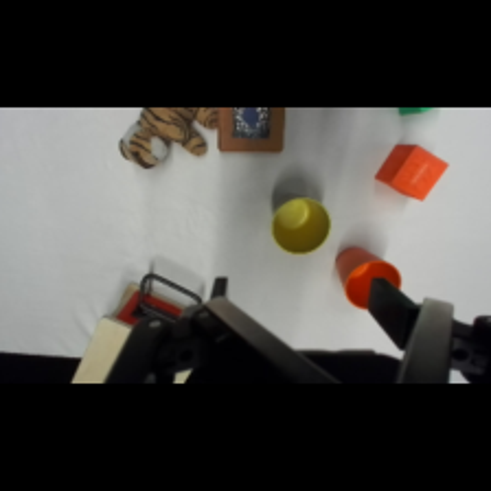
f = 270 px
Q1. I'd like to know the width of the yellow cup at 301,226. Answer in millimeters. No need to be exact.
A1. 82

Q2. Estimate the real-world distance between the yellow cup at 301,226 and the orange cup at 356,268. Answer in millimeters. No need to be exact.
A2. 105

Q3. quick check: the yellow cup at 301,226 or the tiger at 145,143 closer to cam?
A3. tiger

